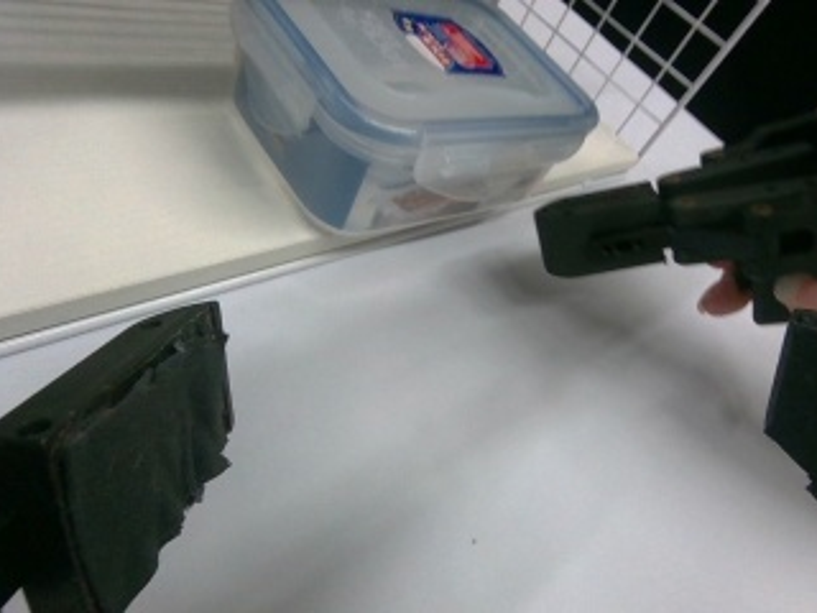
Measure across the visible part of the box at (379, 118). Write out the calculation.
Real span ≈ 13.1 cm
Endpoints: (246, 118), (596, 118)
Span in pixels = 596 - 246 = 350 px
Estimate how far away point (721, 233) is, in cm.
16.1
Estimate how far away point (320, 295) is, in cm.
19.1
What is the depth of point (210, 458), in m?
0.08
